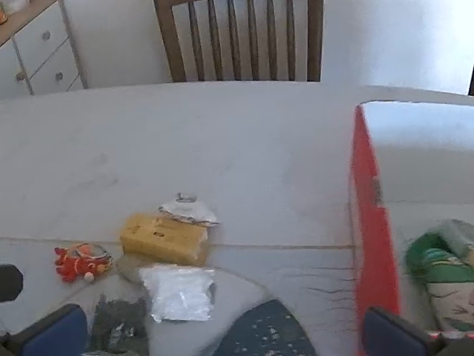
If this photo were cut into a left photo and a right photo, which one, left or right, would the dark grey bag @ <119, 326> mostly fit into? left
Drag the yellow packet @ <165, 240> horizontally toward the nearest side edge of the frame. Which of its sides is at the front, left or right? left
